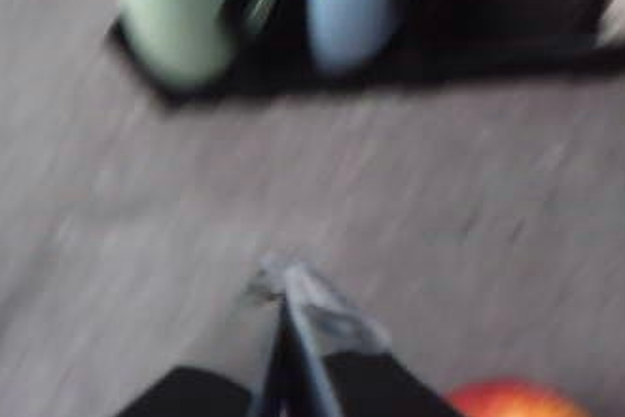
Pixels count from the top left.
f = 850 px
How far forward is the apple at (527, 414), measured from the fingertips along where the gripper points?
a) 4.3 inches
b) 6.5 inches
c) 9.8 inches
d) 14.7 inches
a)
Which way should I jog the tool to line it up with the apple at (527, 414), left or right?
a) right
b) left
a)
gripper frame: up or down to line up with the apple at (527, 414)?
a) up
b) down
b)
